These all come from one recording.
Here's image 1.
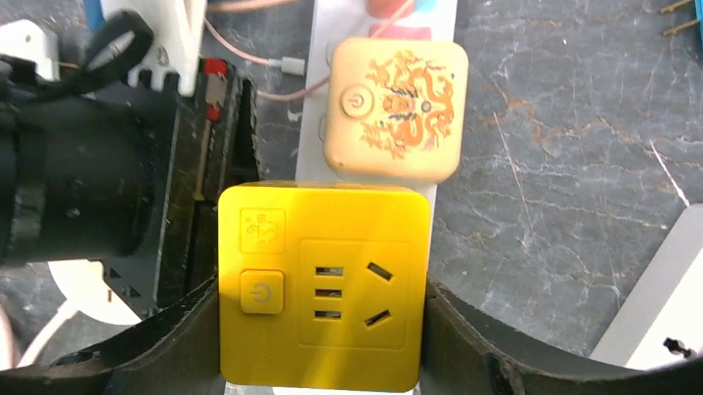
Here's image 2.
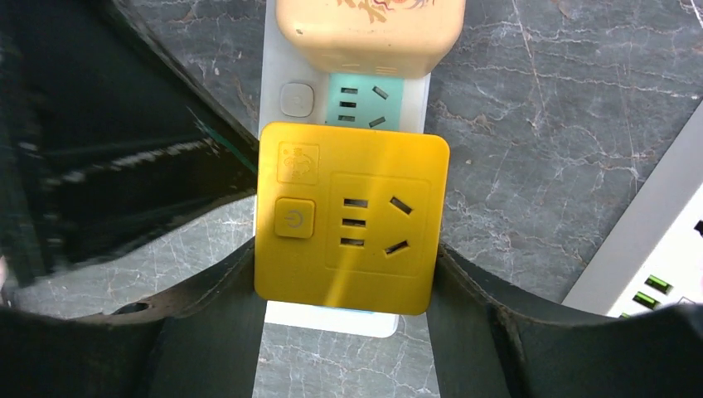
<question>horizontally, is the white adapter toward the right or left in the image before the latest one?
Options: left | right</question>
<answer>right</answer>
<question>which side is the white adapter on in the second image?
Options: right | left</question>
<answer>right</answer>
